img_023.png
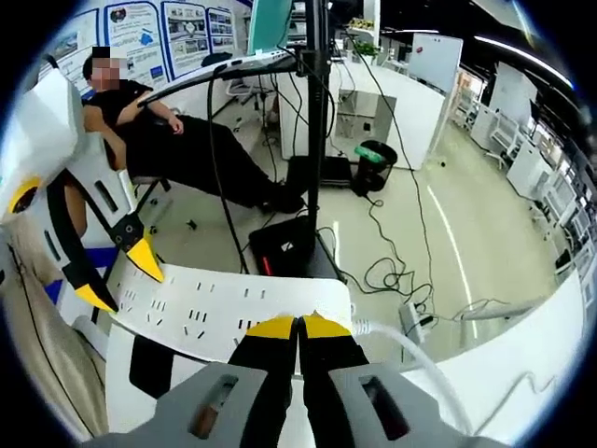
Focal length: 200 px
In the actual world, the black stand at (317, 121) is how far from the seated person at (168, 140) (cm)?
approximately 78.4 cm
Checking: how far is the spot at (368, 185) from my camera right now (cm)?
approximately 127.4 cm
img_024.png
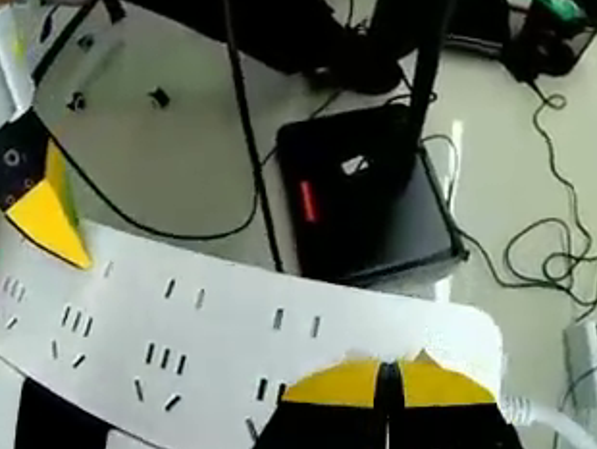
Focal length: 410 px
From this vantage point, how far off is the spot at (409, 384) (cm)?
approximately 9.1 cm
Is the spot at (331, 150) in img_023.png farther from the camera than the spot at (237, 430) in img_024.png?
yes
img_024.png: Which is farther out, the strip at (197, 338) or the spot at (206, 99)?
the spot at (206, 99)
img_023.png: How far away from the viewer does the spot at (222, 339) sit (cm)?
approximately 11.4 cm
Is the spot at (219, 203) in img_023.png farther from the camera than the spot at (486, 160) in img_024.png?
yes
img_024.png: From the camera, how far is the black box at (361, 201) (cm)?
approximately 93.3 cm
